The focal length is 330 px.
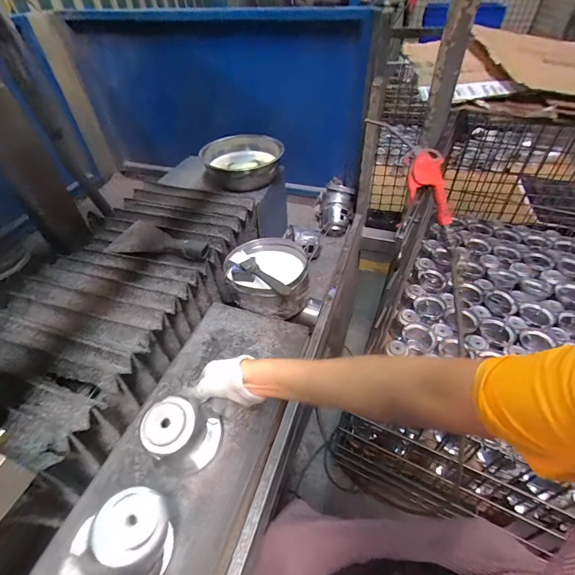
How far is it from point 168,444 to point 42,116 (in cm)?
73.4

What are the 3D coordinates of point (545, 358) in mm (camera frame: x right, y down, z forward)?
(203, 55, 259)

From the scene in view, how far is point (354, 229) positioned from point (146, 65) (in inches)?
29.37

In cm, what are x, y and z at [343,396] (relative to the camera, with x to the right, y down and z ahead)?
(6.5, 12.5, 38.0)

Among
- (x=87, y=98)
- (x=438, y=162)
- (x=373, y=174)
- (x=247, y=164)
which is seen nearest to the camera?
(x=438, y=162)

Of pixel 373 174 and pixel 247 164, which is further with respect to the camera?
pixel 373 174

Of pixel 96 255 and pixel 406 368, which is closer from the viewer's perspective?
pixel 406 368

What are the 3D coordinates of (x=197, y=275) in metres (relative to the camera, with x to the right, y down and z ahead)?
(-0.149, -0.020, 0.554)

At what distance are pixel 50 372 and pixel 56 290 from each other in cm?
15.7

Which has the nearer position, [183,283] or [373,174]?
[183,283]

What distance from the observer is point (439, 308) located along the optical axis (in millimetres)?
956

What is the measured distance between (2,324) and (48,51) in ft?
2.741

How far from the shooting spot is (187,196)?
2.317 ft

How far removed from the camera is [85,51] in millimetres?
909

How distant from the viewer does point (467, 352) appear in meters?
0.863

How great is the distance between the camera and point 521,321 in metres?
0.904

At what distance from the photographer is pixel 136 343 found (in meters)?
0.469

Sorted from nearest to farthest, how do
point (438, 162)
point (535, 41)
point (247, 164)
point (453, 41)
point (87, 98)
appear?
point (438, 162) < point (453, 41) < point (247, 164) < point (535, 41) < point (87, 98)

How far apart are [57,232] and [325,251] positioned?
2.201 feet

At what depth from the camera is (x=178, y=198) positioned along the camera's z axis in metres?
0.701

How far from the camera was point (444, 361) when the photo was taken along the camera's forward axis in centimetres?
33.8

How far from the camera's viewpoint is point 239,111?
985mm
